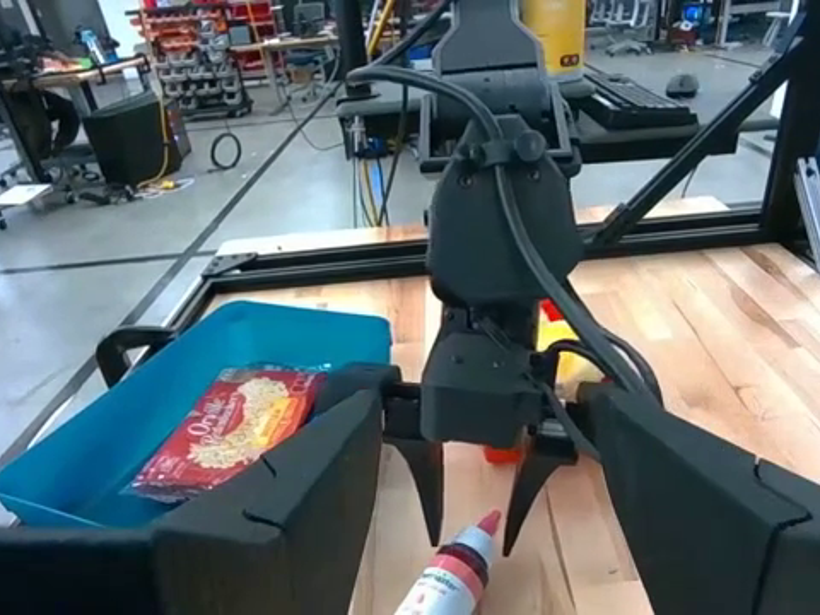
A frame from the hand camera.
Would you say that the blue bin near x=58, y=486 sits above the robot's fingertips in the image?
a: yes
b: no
b: no
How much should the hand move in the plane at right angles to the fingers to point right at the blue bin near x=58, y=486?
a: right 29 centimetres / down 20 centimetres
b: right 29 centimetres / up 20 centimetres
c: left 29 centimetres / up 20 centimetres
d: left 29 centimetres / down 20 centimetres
d: left 29 centimetres / down 20 centimetres
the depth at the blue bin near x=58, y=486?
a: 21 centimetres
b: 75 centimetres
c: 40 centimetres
c: 40 centimetres
